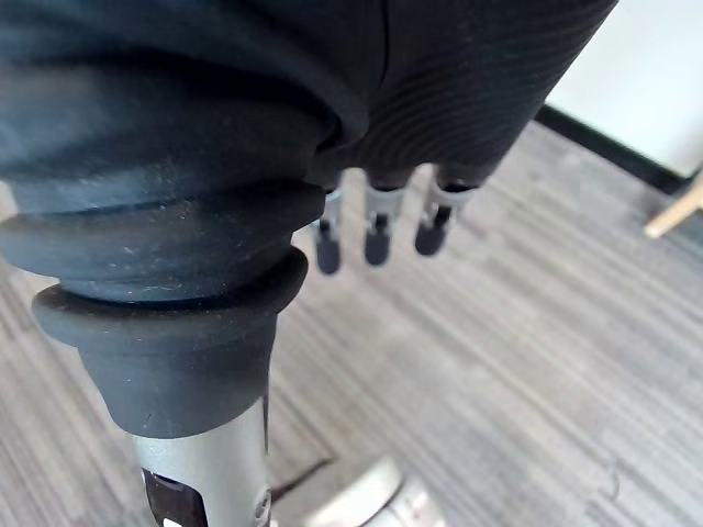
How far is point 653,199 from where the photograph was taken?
681mm

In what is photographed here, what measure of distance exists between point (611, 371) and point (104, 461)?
77.5cm

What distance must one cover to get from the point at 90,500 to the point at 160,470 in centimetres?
51.9

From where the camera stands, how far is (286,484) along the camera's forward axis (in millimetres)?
458

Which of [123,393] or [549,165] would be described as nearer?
[123,393]

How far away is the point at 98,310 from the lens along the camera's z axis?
2.51 inches

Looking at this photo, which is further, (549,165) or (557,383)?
(549,165)

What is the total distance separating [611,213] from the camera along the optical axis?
0.666m

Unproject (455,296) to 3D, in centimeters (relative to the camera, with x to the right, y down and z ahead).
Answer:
(20.0, 3.6, 58.5)

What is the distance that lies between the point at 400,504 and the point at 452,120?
1.670ft

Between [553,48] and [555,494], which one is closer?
[553,48]

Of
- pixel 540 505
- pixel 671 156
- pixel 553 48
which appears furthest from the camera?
pixel 671 156

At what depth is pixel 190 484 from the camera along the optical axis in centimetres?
10.7

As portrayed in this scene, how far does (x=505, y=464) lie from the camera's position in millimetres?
472

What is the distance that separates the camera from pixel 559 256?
623mm

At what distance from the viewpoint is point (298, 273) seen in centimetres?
7.7

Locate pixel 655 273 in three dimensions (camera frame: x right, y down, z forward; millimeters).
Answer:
(579, -5, 609)

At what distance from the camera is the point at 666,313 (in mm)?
574

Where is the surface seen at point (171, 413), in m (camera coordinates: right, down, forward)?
(-0.039, 0.032, 0.077)

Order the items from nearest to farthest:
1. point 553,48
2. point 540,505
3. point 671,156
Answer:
1. point 553,48
2. point 540,505
3. point 671,156

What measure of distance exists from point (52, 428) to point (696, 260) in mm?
1136

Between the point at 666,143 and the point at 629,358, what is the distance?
435 millimetres

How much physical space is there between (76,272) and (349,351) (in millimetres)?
497
